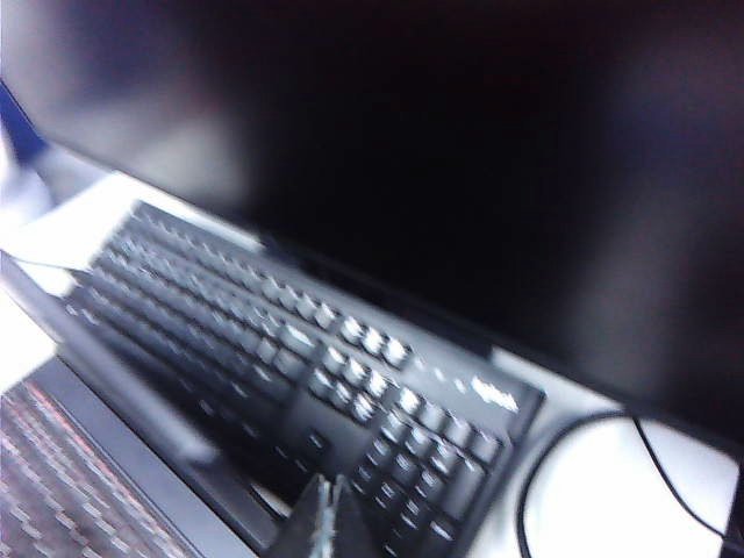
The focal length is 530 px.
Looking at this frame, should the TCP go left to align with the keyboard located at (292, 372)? Yes
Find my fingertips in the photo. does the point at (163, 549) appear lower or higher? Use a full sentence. The point at (163, 549) is lower in the photo.
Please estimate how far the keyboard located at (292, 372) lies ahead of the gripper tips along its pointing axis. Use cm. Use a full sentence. Along where the gripper points, the separation between its tips and the keyboard located at (292, 372) is 24.1cm.
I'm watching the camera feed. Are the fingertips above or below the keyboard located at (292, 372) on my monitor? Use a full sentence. In the 2D image, the fingertips are below the keyboard located at (292, 372).
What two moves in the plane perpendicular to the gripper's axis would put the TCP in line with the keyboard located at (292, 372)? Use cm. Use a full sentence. The in-plane displacement from the gripper axis to the keyboard located at (292, 372) amounts to 6.2cm left and 19.0cm down.
